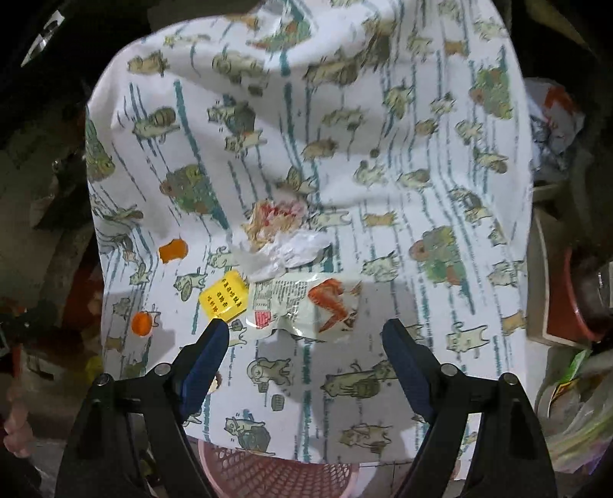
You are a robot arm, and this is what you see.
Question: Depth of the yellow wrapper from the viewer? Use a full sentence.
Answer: From the look of it, the yellow wrapper is 24.7 centimeters from the camera.

